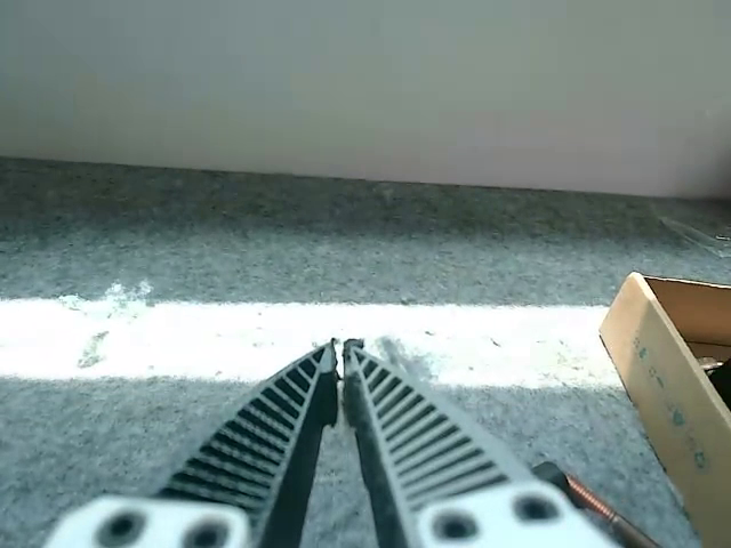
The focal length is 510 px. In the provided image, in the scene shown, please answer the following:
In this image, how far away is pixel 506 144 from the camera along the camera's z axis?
18.93 inches

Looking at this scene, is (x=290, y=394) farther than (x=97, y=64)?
No

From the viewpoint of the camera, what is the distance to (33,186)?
393 millimetres

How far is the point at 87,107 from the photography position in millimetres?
409

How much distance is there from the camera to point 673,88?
1.537 feet

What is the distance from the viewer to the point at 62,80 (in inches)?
15.48

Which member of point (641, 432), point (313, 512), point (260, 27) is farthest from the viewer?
point (260, 27)

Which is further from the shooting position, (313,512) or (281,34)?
(281,34)

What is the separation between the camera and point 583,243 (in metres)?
0.44

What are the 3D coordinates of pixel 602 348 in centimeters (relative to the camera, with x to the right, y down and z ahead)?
(15.4, 4.8, 33.6)

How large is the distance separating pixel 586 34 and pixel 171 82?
0.34 metres

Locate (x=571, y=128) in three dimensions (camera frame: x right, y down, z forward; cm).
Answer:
(19.1, -13.6, 48.0)

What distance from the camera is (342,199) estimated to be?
0.45 metres

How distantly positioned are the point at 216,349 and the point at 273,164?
223mm

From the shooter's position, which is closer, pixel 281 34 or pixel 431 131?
pixel 281 34

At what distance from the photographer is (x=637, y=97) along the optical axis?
0.47 metres

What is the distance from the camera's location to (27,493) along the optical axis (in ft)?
0.69

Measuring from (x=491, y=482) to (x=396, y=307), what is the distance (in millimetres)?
261

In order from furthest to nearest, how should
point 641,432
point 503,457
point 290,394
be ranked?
point 641,432, point 290,394, point 503,457

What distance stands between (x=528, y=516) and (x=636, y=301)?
27.3 cm

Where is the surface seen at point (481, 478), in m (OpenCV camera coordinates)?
(0.018, 0.031, 0.080)
